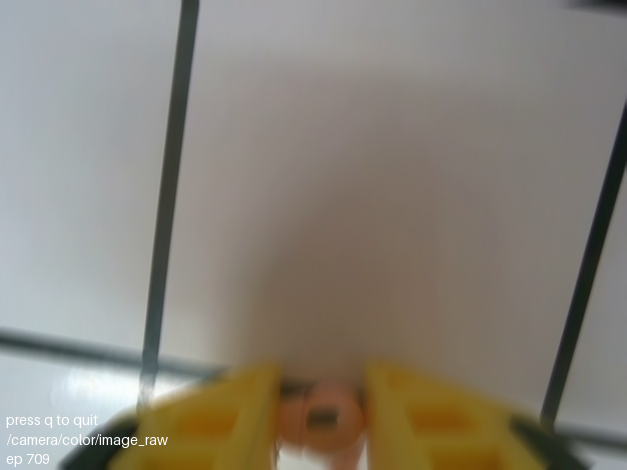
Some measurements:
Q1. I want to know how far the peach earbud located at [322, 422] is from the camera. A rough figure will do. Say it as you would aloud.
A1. eight centimetres

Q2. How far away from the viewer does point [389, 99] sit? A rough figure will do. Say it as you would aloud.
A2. nine centimetres

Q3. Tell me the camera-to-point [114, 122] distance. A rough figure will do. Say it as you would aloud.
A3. nine centimetres

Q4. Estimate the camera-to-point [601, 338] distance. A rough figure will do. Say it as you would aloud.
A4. nine centimetres

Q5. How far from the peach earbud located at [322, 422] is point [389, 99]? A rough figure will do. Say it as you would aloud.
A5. seven centimetres

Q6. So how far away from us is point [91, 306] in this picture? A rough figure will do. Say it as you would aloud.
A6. nine centimetres

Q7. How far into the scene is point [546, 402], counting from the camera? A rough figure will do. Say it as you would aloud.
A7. nine centimetres

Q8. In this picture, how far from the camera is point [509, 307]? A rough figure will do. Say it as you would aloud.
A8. nine centimetres

